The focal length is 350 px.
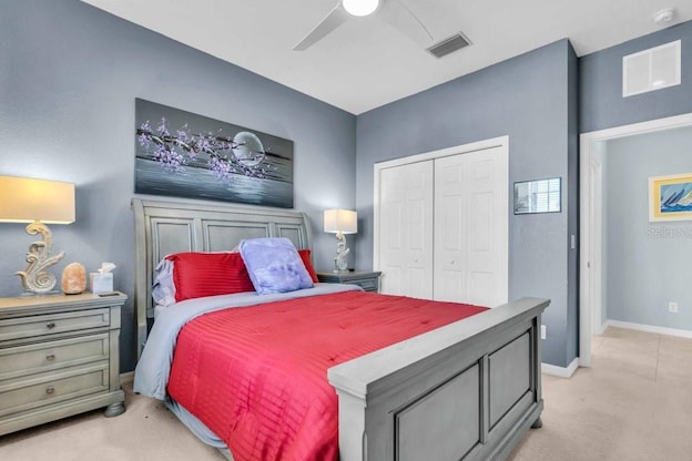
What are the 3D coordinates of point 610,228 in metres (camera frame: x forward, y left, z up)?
(4.66, -3.52, 0.02)

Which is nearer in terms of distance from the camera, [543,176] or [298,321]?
[298,321]

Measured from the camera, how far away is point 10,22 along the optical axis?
2.27 metres

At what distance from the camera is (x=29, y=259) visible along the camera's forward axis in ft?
7.07

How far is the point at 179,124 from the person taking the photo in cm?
301

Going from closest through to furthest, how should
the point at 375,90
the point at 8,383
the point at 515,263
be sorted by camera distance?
the point at 8,383, the point at 515,263, the point at 375,90

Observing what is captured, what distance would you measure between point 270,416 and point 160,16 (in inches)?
116

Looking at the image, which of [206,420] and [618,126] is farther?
[618,126]

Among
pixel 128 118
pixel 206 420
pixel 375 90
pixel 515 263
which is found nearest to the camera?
pixel 206 420

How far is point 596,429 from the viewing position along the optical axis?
206 cm

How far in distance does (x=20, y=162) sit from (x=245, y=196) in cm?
164

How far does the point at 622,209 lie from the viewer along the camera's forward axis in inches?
180

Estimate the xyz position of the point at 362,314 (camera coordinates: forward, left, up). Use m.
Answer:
(2.04, -0.09, -0.49)

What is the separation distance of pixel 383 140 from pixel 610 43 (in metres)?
2.36

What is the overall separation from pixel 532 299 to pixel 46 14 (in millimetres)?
3752

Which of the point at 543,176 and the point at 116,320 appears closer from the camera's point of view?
the point at 116,320

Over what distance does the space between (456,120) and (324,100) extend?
1.59 m

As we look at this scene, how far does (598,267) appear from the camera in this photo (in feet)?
13.8

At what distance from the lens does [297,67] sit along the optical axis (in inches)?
136

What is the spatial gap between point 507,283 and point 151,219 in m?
3.15

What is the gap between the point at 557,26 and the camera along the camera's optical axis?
2815mm

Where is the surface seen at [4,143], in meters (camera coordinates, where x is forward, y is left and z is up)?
(2.24, 2.19, 0.56)

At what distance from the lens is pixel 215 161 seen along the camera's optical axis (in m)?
3.24
